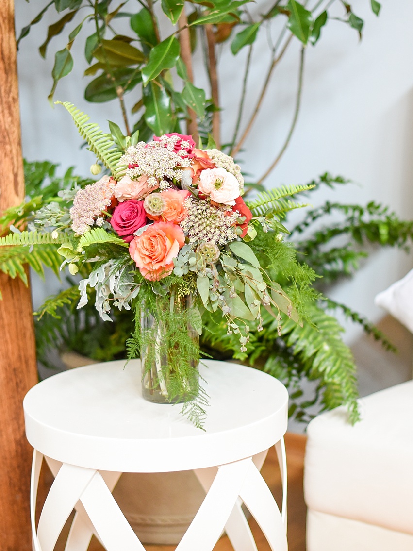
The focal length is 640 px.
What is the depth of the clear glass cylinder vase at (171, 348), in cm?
113.5
